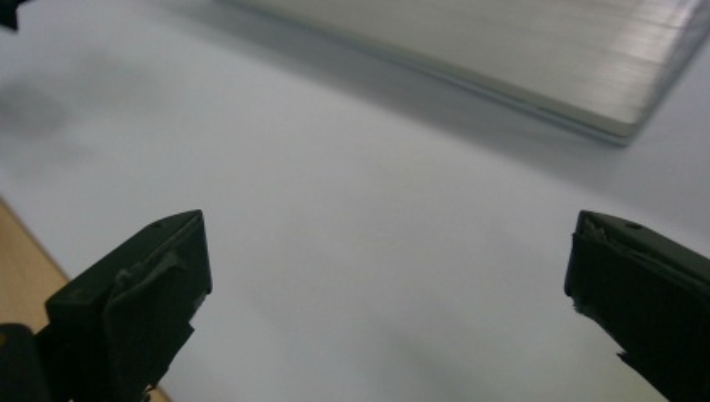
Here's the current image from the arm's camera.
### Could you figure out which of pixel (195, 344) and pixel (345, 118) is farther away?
pixel (345, 118)

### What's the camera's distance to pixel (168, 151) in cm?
24.6

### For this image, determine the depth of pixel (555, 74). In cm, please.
23.4

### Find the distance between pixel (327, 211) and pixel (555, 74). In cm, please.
17.2

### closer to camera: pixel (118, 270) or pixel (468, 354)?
pixel (118, 270)

